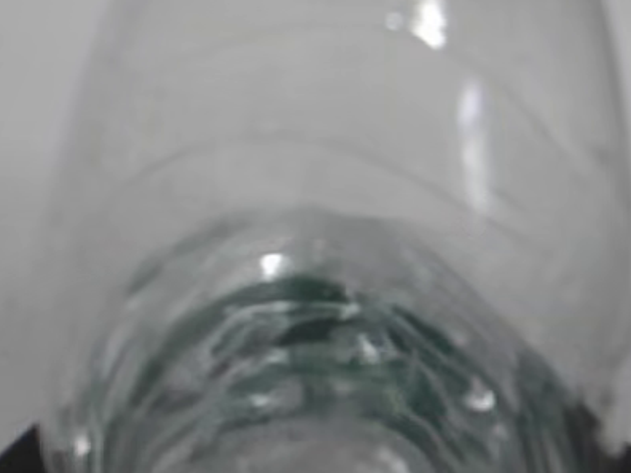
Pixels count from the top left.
Input: How far from the camera would you say the surface at (558, 367) is?
Output: About 22.4 cm.
Input: If I'm looking through this camera, how far away is the point at (341, 276)?
Output: About 24.0 cm.
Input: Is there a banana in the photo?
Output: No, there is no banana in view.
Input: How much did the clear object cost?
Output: Can't tell from the photo.
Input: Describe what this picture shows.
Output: A blurry close-up of a clear, glass-like object with shiny reflections and dark green tones near the bottom, against a plain grey background.
Input: Determine the distance from the surface at (252, 155) to the point at (341, 276).
Output: About 7.2 cm.
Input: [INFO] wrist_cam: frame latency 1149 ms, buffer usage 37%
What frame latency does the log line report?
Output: 1149 ms
Input: Depth estimate for the surface at (446, 132), please.
Output: About 30.7 cm.
